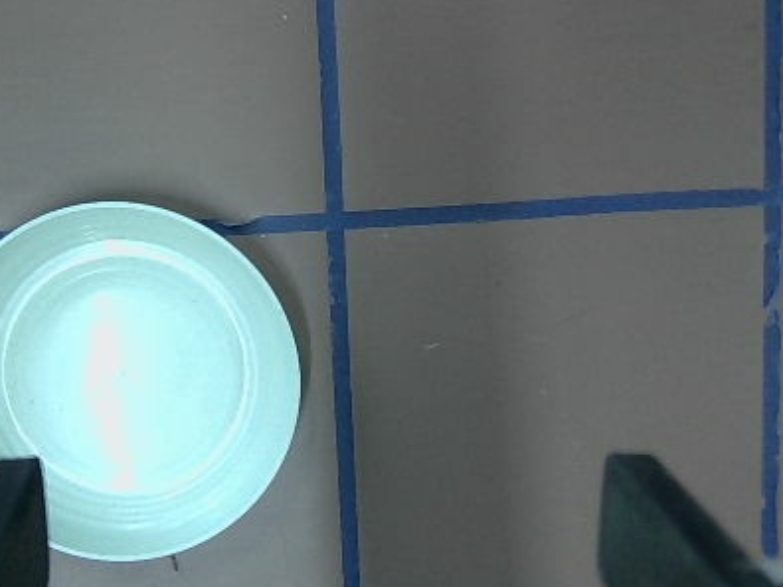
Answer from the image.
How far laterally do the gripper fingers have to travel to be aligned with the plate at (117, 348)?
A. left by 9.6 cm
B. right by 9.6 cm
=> A
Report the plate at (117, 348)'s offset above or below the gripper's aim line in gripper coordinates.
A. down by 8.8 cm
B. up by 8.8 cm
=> A
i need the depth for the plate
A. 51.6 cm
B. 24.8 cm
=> A
